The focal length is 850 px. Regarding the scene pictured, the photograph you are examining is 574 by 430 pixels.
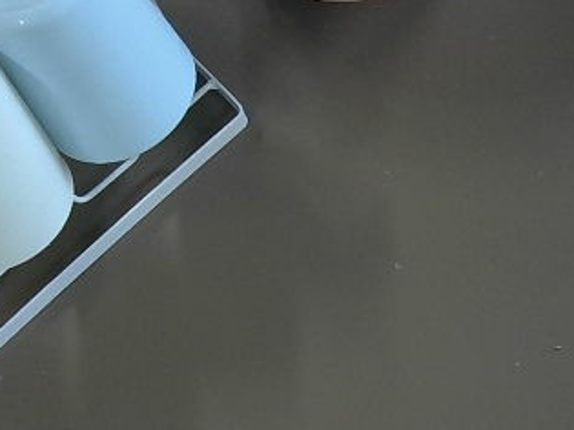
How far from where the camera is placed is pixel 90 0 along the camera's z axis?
0.324 metres

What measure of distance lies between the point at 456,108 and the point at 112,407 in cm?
23.8

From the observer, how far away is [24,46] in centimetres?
32.5

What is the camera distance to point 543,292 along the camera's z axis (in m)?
0.416

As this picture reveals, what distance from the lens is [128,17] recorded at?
0.340m

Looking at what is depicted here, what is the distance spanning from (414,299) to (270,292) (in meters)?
0.074

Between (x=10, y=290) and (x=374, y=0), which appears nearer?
(x=10, y=290)

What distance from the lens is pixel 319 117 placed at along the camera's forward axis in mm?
464

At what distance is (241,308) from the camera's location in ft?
1.432

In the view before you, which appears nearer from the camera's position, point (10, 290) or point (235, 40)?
point (10, 290)

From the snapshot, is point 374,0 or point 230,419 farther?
point 374,0

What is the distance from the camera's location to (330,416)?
1.353 feet

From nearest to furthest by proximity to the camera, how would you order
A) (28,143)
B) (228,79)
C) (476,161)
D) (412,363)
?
(28,143)
(412,363)
(476,161)
(228,79)

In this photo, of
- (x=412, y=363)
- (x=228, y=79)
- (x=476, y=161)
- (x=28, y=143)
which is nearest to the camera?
(x=28, y=143)

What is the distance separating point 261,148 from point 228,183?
26mm

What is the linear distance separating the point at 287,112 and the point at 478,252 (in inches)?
5.06

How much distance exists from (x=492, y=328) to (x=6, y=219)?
231mm

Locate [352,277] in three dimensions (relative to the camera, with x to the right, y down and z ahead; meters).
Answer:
(0.034, 0.032, 0.433)

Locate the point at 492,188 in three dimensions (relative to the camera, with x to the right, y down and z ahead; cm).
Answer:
(10.6, -1.4, 43.7)

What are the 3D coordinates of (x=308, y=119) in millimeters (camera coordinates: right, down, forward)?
(12, -51, 465)

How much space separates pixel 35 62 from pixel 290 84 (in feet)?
0.565

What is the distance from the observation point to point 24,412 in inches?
17.13

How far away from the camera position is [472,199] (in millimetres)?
437
